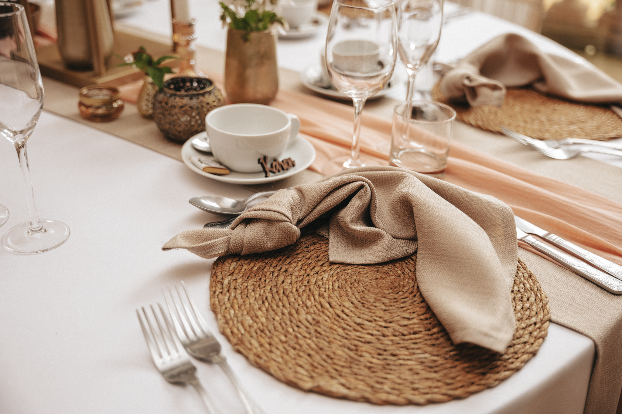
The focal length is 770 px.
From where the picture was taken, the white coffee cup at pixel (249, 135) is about 92.3 cm away.
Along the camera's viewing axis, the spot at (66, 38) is 120.8 cm out.
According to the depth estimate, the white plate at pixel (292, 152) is 100.8 cm from the camera.
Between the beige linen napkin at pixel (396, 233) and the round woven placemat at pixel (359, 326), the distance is 13.9 cm.
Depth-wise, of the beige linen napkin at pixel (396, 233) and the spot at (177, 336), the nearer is the spot at (177, 336).
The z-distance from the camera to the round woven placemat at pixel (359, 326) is 71.1 cm.
